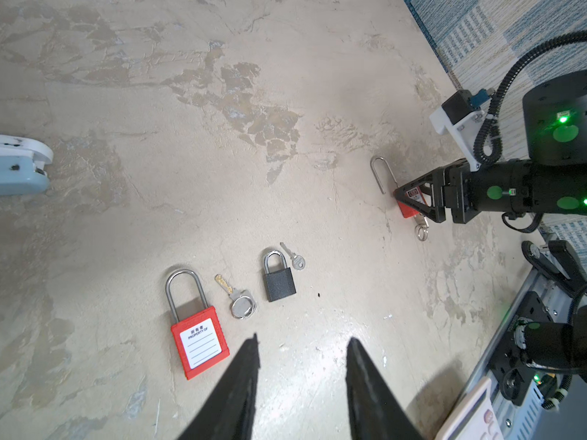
How much space is there between your fingertips and the black padlock located at column 279, row 280? Reply in plain English.
18.1cm, roughly.
How far forward, along the gripper's axis, is the small key located at column 298, row 261 from the tips of the jaws? Reply in plain English.
18.2cm in the pointing direction.
Would you say the red padlock located at column 203, row 349 is left or right of the gripper? Reply in plain English.
Looks like left.
Suppose you drive the end effector forward by 7cm. Would you still come up short of the red padlock located at column 203, row 349?
Yep
